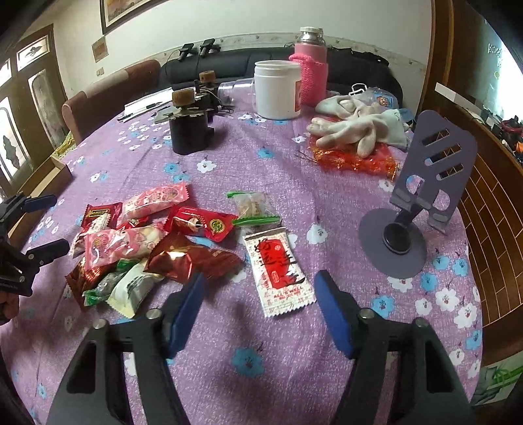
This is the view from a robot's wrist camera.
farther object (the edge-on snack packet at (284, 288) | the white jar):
the white jar
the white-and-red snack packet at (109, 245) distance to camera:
15 centimeters
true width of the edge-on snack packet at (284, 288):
3 centimeters
